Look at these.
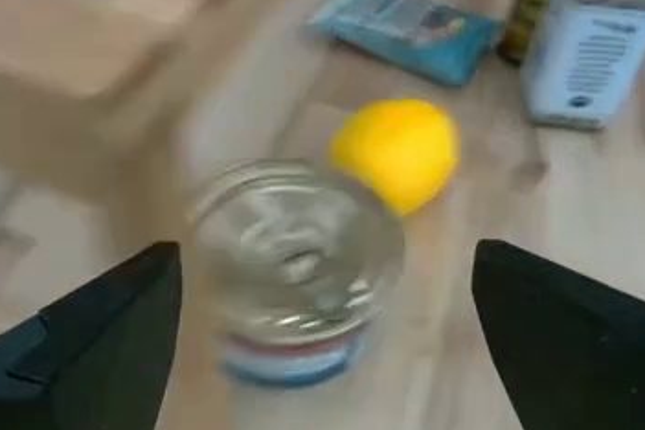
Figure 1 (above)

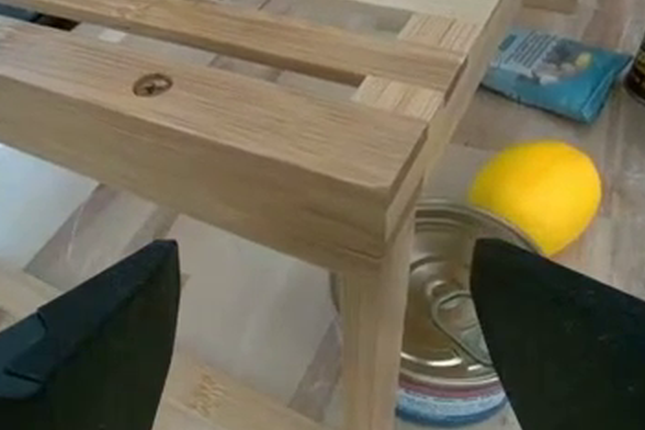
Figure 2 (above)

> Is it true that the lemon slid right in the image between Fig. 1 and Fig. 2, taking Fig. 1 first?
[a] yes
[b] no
[a]
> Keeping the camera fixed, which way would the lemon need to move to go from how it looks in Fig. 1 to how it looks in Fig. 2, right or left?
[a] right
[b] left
[a]
